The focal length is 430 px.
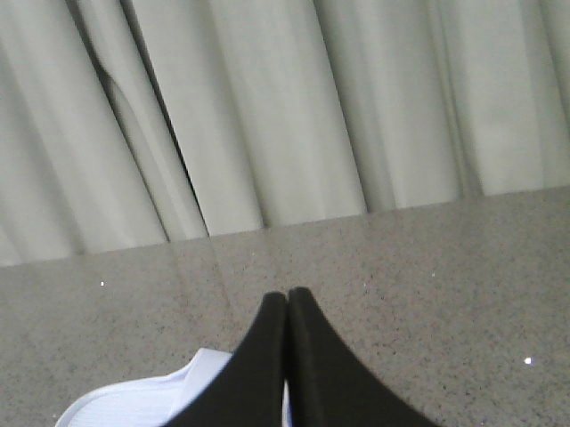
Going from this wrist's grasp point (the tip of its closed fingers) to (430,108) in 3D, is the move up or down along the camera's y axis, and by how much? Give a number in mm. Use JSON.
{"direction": "up", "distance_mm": 162}

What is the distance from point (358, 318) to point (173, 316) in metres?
0.221

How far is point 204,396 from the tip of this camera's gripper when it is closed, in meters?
0.050

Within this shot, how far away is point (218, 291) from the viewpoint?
1.781 ft

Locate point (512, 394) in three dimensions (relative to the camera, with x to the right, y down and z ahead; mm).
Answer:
(157, 133, 308)

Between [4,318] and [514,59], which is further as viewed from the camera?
[4,318]

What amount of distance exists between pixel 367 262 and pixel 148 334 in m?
0.265

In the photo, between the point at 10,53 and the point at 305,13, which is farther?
the point at 10,53

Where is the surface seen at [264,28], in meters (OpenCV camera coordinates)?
(-0.034, -0.242, 0.602)

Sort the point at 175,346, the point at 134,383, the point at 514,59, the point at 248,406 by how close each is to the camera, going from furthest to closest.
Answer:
the point at 514,59 → the point at 175,346 → the point at 134,383 → the point at 248,406

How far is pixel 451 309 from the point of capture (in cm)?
41.0

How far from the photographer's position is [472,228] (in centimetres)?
54.8

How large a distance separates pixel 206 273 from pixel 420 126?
0.359 metres

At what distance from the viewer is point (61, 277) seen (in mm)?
704

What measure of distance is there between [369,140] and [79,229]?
53.4 centimetres

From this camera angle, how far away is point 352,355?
0.268ft

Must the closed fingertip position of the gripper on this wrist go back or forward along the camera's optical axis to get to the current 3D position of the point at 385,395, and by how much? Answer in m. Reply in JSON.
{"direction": "back", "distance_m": 0.049}

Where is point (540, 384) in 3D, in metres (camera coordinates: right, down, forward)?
(0.178, 0.128, 0.311)

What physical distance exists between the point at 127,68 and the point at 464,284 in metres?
0.536

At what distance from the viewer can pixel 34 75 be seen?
0.673 meters

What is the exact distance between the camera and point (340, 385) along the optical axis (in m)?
0.071

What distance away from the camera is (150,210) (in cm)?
74.1

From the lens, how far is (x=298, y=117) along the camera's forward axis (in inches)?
24.88

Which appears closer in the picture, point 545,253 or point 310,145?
point 545,253

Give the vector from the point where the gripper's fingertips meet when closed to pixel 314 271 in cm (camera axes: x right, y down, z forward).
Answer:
(3.2, 5.1, 41.7)

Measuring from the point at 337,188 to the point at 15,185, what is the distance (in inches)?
21.14

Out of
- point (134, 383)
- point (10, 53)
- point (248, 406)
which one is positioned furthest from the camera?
point (10, 53)
